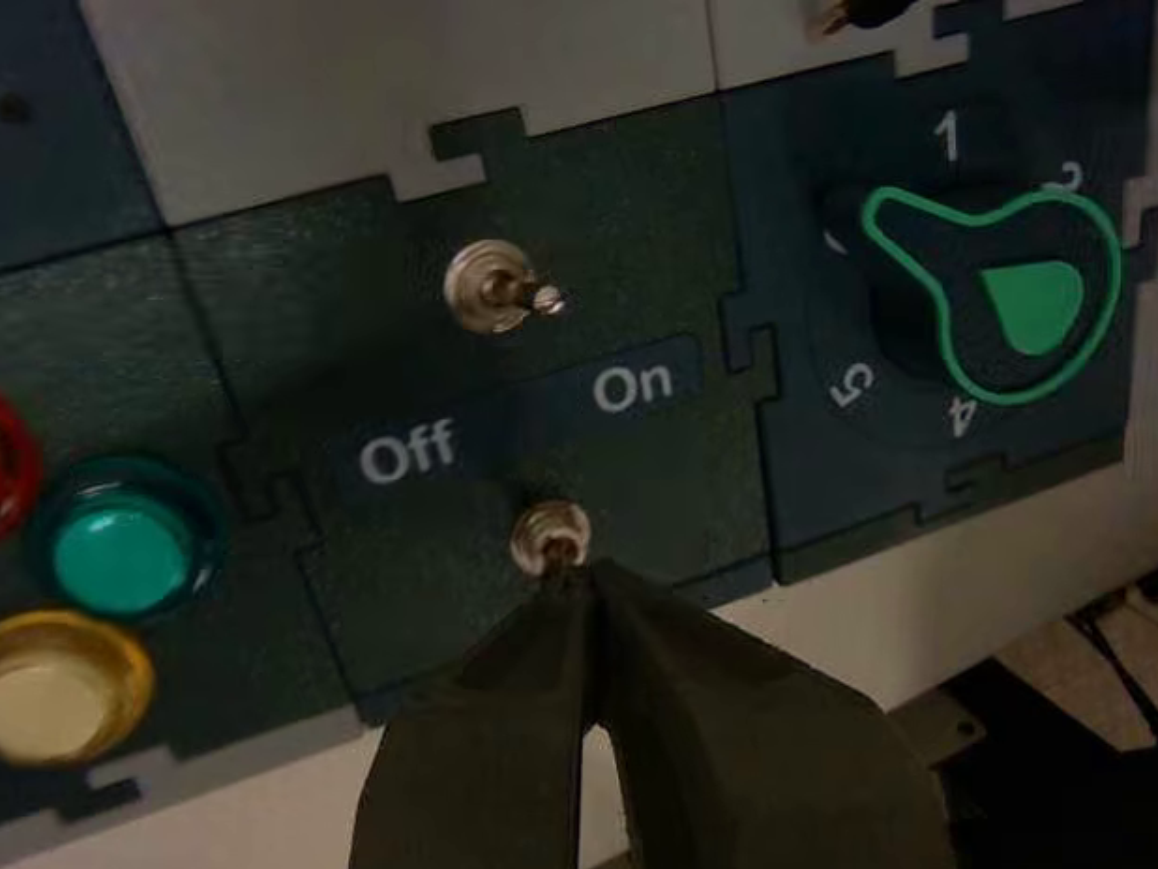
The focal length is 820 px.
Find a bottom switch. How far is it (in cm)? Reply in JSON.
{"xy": [549, 538], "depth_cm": 16.6}
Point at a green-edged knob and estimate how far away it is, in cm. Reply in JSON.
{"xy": [995, 291], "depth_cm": 15.3}
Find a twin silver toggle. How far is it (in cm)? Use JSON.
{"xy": [501, 291], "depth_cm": 14.4}
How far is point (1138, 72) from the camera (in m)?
0.169
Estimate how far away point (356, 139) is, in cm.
13.5
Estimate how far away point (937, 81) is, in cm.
15.8
